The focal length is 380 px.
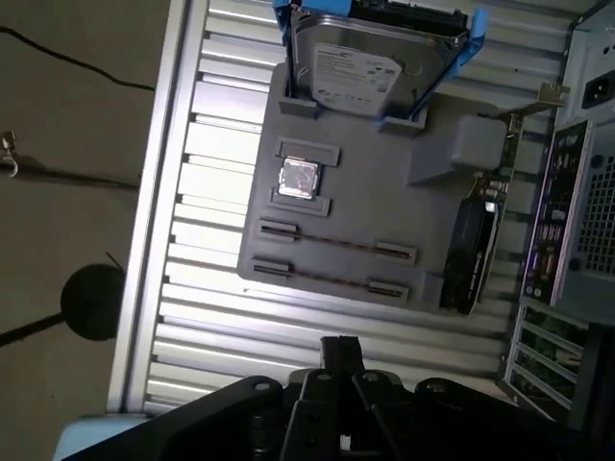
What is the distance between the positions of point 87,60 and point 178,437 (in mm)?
1372

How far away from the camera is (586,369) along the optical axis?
0.244 metres

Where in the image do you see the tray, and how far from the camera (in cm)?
(384, 192), 35.7 cm

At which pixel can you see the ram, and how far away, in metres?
(336,246), 0.358 metres

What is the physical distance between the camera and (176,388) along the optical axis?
37.1 centimetres

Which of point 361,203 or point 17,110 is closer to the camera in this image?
point 361,203

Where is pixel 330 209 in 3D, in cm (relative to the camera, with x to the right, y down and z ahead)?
(2.1, -2.3, 35.7)

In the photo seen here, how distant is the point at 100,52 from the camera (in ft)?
3.758

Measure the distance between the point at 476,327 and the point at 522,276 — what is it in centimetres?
6.7

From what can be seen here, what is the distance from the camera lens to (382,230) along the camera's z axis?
1.175ft

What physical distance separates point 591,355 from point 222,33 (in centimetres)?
39.5

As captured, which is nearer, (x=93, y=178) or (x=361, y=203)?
(x=361, y=203)

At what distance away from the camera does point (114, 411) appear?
367 millimetres

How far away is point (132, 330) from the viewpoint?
0.366 metres

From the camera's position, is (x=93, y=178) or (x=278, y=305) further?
(x=93, y=178)

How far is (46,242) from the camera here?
1192mm

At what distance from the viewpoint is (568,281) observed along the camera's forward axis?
29.9cm

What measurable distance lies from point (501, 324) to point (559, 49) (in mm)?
270

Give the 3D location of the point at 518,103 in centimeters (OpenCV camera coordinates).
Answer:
(20.2, -12.6, 36.2)
